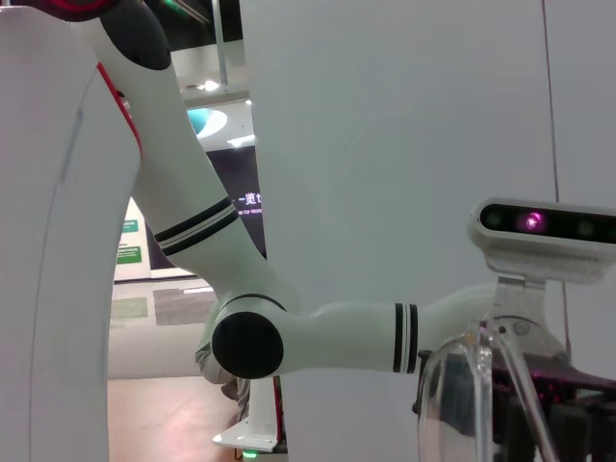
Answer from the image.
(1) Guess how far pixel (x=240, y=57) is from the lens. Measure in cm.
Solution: About 345.5 centimetres.
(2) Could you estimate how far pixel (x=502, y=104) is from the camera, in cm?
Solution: It's about 71.4 centimetres away.
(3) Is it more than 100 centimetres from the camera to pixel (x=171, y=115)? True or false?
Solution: false
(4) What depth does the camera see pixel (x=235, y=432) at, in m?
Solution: Approximately 1.993 metres.
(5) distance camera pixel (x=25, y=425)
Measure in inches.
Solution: Close to 10.2 inches.
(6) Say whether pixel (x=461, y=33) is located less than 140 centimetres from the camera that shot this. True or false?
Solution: true
